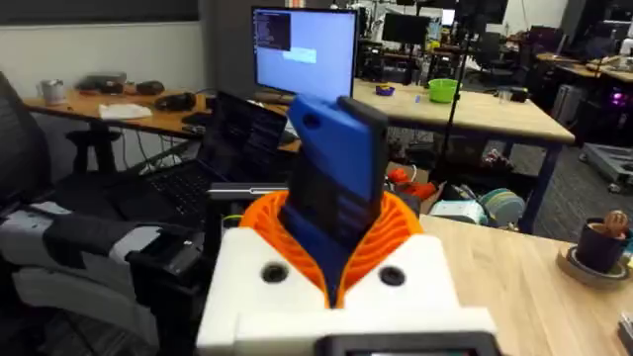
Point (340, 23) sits 1.26 meters from the camera.
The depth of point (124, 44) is 2.07 meters.
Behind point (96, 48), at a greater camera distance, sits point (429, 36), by 2.86 meters.
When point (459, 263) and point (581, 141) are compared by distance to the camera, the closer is point (459, 263).
